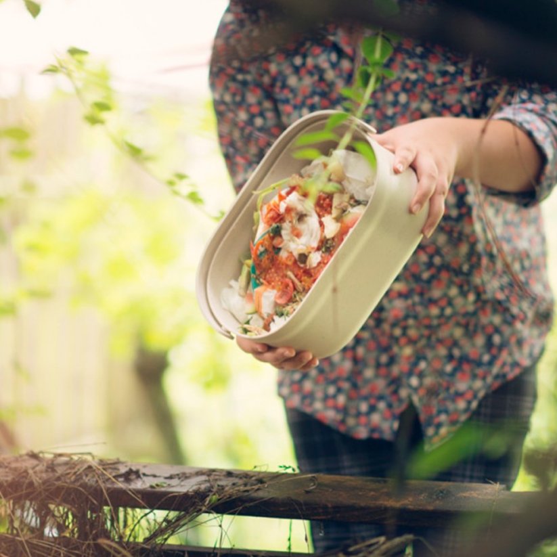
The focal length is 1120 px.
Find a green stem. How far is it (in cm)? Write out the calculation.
Position in the image: (363, 100)
Edges: (344, 147), (381, 35)
Span in the image = √((381 − 344)² + (147 − 35)²) = 118 px
Real span ≈ 12.0 cm
Distance from the camera = focal length × real span / span in the image = 1120 × 12.0 / 118 = 113.9 cm
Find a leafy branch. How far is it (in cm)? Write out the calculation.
Position in the image: (106, 110)
Edges: (60, 57), (213, 218)
Span in the image = √((213 − 60)² + (218 − 57)²) = 222 px
Real span ≈ 34.2 cm
Distance from the camera = focal length × real span / span in the image = 1120 × 34.2 / 222 = 172.5 cm
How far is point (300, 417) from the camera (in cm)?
178.9
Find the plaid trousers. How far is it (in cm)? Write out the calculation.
Position in the image: (391, 457)
Edges: (300, 470), (527, 429)
Span in the image = √((527 − 300)² + (470 − 429)²) = 231 px
Real span ≈ 35.0 cm
Distance from the camera = focal length × real span / span in the image = 1120 × 35.0 / 231 = 169.7 cm
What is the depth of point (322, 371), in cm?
176.7
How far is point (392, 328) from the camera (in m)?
1.719
